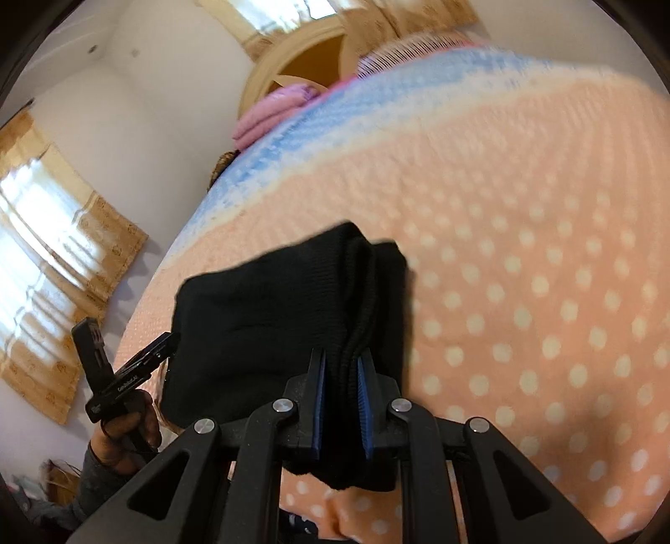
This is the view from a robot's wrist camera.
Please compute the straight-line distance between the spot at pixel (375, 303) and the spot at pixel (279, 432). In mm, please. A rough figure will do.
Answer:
approx. 80 millimeters
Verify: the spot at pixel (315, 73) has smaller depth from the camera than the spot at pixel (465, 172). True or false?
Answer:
false
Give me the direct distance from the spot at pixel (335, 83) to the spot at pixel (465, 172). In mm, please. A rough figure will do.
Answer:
approx. 1760 millimeters
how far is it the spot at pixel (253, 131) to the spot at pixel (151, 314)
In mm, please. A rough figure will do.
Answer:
approx. 1305 millimeters
